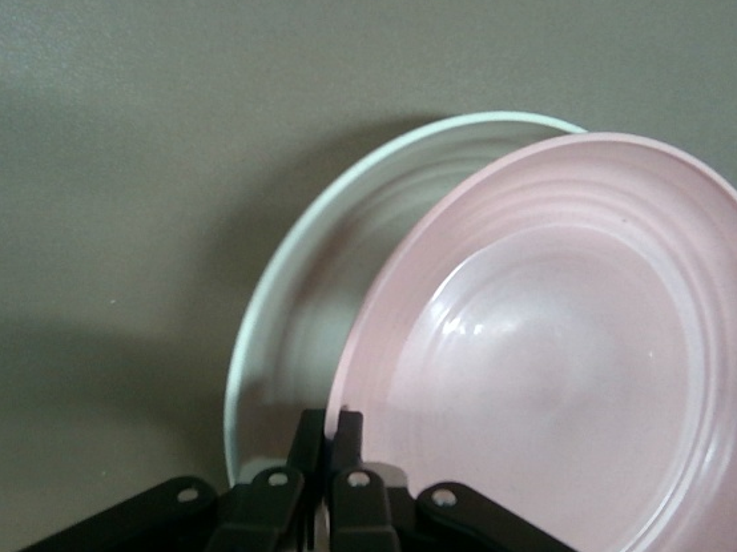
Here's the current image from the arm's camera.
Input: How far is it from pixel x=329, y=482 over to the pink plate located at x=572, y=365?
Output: About 11.6 centimetres.
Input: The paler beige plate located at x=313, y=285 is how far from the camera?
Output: About 19.5 centimetres.
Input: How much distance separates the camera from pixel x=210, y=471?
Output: About 20.2 centimetres.
